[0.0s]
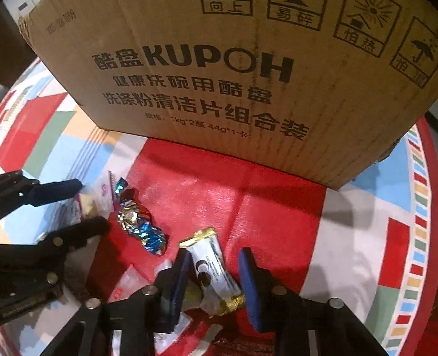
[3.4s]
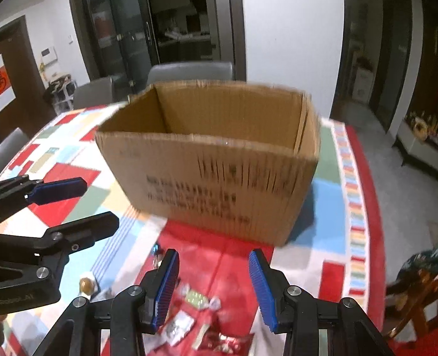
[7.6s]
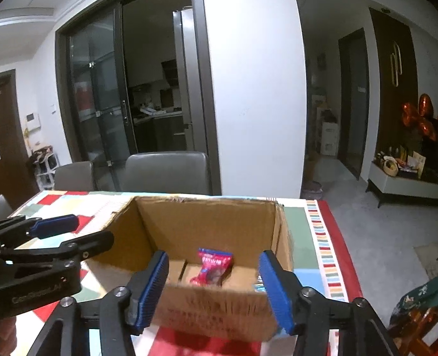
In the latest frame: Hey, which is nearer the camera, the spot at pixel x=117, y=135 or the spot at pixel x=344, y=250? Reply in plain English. Should be the spot at pixel x=344, y=250.
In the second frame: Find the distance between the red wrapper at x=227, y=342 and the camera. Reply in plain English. The camera is 144 mm from the red wrapper at x=227, y=342.
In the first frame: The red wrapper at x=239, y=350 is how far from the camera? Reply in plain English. I'd estimate 83 mm.
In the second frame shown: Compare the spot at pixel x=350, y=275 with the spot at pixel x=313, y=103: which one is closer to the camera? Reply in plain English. The spot at pixel x=350, y=275.
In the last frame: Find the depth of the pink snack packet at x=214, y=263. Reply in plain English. About 303 mm.
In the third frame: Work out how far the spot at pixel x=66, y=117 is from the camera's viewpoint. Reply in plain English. 1496 mm.
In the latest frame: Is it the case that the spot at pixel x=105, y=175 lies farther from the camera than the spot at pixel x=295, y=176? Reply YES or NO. YES
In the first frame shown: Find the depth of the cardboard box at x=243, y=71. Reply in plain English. I'd estimate 72 mm.
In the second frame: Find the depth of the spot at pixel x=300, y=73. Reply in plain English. About 1044 mm from the camera.
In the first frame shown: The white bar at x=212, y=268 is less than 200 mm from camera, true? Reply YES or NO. YES
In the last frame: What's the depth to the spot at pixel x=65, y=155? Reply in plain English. The spot at pixel x=65, y=155 sits about 1653 mm away.
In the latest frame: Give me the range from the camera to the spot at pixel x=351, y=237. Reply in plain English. Looks like 1291 mm.
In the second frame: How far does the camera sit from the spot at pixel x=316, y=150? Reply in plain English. That's 136 mm.
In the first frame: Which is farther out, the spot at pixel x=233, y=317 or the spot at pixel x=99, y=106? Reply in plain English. The spot at pixel x=99, y=106 is further away.
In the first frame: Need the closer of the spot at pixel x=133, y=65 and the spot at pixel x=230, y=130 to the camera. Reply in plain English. The spot at pixel x=133, y=65 is closer to the camera.
